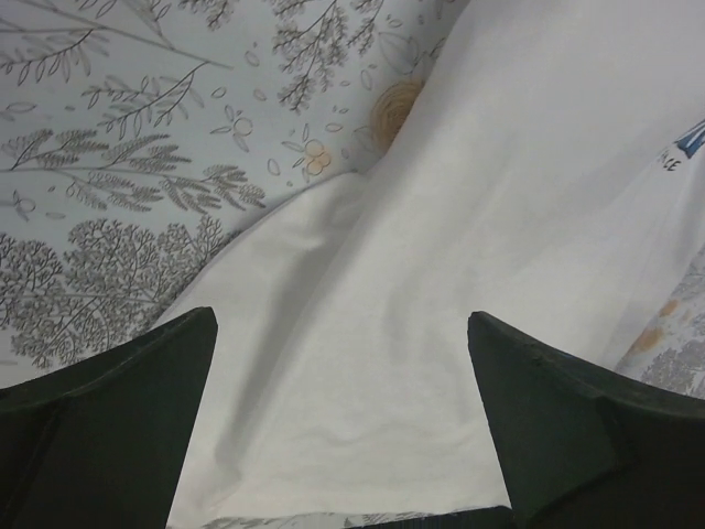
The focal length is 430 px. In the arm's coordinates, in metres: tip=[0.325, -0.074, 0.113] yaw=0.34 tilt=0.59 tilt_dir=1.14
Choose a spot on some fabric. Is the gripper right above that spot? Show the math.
Fabric: at (518, 203)
Going straight down, the gripper lands at: (268, 233)
Gap right in the picture ~ 0.132 m
Gap up in the picture ~ 0.008 m
Picture right, in the arm's axes = (cos(yaw), sin(yaw)) = (cos(0.34), sin(0.34)) = (0.943, 0.333)
Picture up, in the arm's axes = (-sin(yaw), cos(yaw)) = (-0.333, 0.943)
Move = gap right * picture right + gap up * picture up = 0.132 * (0.943, 0.333) + 0.008 * (-0.333, 0.943) = (0.122, 0.052) m
Target = tip + move = (0.325, -0.074) + (0.122, 0.052) = (0.447, -0.022) m
Length of the move = sqrt(0.122**2 + 0.052**2) = 0.133 m
Lined up (within 0.02 m)? 0.133 >= 0.02, so no
